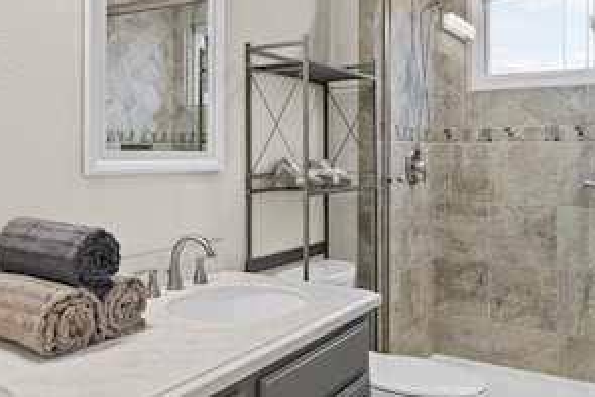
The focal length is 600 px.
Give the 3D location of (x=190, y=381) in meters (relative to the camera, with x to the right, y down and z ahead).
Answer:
(-0.20, 0.33, 1.11)

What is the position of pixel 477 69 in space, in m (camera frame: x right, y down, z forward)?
(0.87, -0.64, 2.99)

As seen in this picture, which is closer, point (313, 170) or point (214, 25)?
point (214, 25)

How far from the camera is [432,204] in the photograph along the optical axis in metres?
3.18

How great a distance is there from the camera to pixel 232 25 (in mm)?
2119

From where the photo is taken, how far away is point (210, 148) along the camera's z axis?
6.68 feet

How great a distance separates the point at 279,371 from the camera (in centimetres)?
138

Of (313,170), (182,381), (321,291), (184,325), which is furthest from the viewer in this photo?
(313,170)

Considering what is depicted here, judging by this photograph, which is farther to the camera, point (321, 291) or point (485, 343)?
point (485, 343)

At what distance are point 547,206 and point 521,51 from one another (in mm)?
749

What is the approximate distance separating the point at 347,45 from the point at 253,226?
1038 millimetres

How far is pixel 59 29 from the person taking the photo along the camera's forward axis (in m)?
1.48

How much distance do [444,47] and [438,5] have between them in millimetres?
208

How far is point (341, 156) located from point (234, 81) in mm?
822

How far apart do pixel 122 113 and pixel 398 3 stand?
5.36ft

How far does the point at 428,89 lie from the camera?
298 cm

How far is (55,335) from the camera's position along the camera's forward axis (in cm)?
119

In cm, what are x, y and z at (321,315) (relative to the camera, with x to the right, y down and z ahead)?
(6, 29, 159)

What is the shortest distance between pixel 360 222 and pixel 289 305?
41.7 inches

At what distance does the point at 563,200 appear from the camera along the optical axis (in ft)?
9.53

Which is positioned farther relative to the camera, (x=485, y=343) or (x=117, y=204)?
(x=485, y=343)

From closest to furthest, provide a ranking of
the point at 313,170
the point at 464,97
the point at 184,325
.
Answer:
the point at 184,325 → the point at 313,170 → the point at 464,97

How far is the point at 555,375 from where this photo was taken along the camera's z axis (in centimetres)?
303
